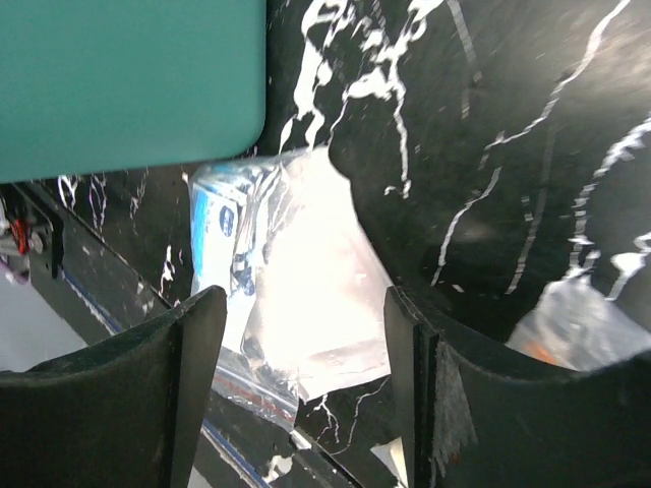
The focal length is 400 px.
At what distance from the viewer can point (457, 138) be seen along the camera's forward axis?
0.490ft

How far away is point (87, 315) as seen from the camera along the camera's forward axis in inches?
14.35

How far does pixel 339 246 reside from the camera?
18.1 centimetres

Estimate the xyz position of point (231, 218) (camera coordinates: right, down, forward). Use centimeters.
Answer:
(-4.3, -1.4, 18.2)

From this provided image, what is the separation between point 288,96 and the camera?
186 mm

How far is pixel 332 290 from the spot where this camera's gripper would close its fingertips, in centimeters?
3.9

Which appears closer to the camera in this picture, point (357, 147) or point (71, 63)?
point (71, 63)

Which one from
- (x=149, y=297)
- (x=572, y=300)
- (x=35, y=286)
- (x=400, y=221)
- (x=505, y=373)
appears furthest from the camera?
(x=35, y=286)

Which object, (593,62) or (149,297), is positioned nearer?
(593,62)

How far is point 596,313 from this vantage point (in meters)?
0.137

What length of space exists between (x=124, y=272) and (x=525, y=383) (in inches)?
12.55

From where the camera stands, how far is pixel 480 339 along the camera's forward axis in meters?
0.092

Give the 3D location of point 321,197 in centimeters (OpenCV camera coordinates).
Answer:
(-0.2, -2.2, 18.0)

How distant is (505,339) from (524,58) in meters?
0.102

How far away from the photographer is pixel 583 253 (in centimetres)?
13.6

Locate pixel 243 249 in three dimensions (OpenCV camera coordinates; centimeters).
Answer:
(-3.8, 0.1, 18.6)

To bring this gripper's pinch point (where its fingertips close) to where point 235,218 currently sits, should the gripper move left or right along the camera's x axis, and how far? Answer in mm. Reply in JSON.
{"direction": "left", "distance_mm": 33}

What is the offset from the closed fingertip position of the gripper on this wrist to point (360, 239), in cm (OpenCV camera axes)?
(2.3, -2.0, 2.7)

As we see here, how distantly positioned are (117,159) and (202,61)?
0.155 ft

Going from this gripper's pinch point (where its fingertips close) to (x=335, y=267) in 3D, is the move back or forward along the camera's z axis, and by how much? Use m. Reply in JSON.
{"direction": "forward", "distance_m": 0.034}

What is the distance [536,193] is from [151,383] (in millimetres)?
132

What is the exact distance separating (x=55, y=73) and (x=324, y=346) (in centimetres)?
15.1

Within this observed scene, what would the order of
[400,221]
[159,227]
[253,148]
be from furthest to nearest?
[159,227] > [253,148] > [400,221]

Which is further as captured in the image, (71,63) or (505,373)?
(71,63)

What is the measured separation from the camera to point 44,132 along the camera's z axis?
0.113 meters

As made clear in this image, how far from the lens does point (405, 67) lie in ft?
0.504

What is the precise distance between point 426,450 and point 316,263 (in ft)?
0.346
